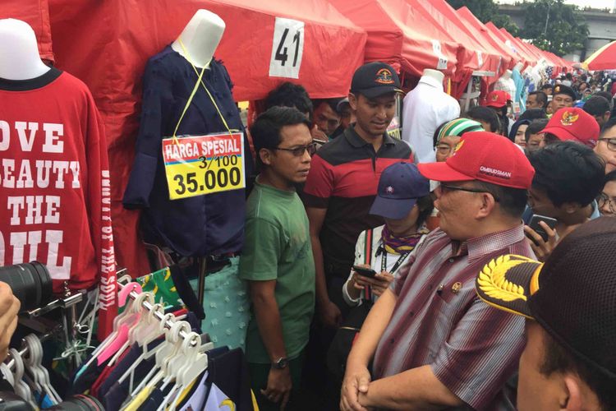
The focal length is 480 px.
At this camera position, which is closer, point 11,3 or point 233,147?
point 11,3

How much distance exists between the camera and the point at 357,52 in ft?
13.5

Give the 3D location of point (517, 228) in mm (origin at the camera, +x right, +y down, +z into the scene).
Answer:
(644, 70, 1494)

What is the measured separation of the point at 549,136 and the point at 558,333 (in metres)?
3.03

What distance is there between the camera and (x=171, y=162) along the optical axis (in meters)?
1.95

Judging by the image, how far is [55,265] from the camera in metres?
1.60

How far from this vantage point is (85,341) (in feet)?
5.55

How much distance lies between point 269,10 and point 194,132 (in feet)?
3.81

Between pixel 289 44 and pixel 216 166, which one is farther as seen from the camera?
pixel 289 44

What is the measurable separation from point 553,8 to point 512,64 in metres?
42.4

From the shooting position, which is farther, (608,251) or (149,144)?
(149,144)

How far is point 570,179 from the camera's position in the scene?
2021mm

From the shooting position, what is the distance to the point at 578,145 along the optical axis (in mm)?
2129

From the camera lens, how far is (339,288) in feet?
9.12

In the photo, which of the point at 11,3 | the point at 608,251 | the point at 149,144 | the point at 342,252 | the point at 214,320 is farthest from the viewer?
the point at 342,252

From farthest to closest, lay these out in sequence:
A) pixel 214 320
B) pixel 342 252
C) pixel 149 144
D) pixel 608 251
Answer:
pixel 342 252
pixel 214 320
pixel 149 144
pixel 608 251

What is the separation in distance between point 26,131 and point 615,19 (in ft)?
230

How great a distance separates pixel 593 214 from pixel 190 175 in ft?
5.95

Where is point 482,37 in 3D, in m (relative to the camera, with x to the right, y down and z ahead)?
(4.12, -3.96, 11.44)

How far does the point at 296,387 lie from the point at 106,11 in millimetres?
2002

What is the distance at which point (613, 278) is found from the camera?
27.1 inches

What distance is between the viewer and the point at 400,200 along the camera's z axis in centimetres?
219

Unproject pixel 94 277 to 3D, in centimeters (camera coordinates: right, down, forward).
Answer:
(-75, 25, 170)
